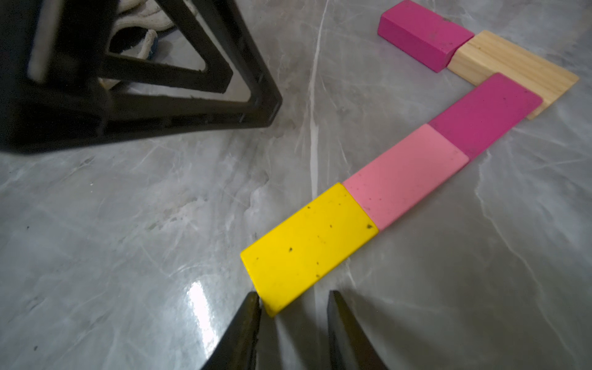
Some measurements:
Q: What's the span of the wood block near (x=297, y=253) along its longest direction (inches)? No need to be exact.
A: 2 in
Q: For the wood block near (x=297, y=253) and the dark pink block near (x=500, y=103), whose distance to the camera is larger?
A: The dark pink block
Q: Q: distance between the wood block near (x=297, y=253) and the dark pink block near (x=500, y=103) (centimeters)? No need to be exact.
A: 14 cm
